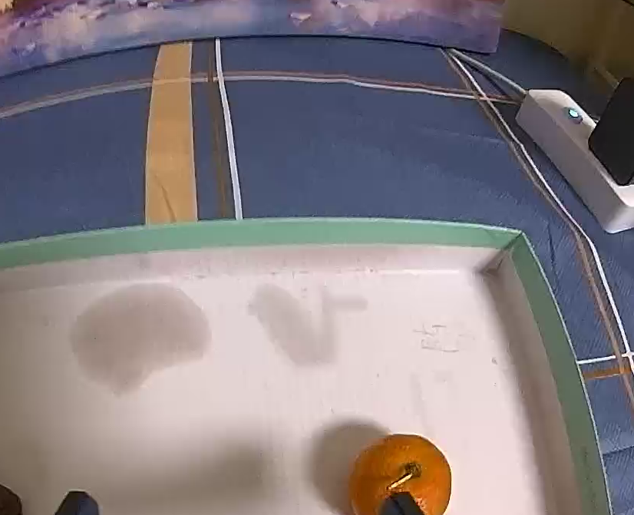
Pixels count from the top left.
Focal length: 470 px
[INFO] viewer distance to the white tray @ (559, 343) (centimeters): 18.1
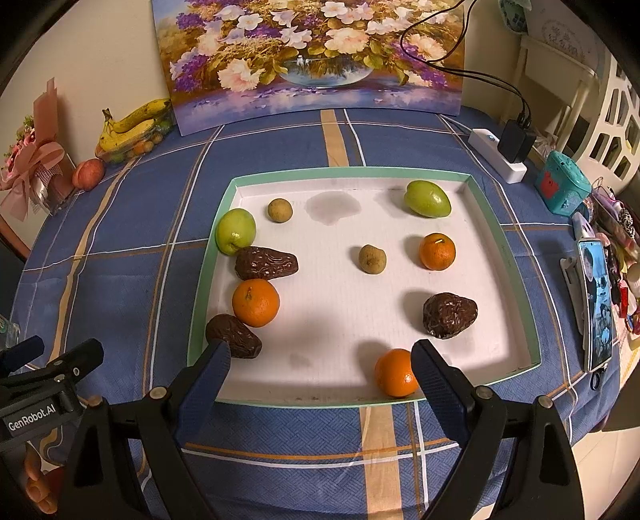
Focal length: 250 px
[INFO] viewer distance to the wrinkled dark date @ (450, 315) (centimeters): 16.2
